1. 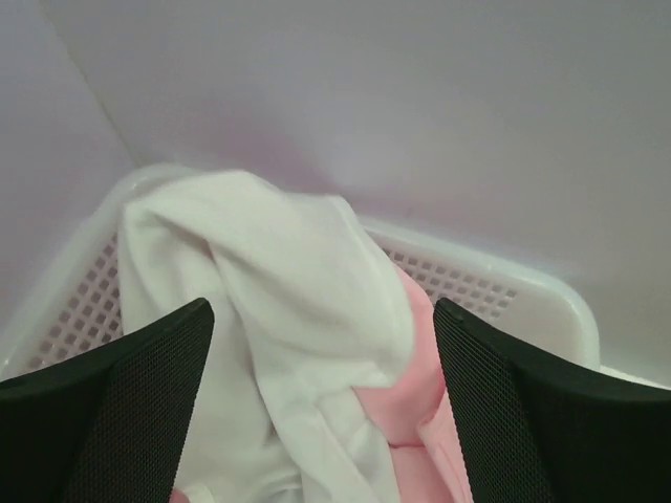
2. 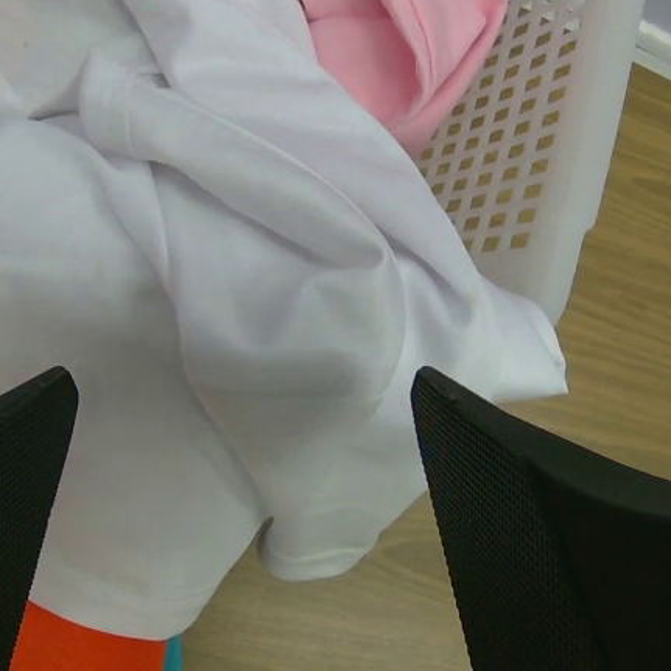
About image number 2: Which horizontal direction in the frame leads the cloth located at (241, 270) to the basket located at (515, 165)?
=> right
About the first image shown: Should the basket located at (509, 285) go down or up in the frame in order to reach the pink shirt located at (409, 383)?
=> down
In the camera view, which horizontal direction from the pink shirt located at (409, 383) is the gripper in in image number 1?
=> left
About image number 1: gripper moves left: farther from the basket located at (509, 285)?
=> yes
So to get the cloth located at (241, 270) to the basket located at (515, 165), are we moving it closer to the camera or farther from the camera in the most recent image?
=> farther
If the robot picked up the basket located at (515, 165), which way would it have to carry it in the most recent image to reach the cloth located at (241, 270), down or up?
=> down
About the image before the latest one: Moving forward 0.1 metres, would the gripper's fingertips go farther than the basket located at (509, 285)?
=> yes
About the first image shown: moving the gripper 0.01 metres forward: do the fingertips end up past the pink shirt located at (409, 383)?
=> no
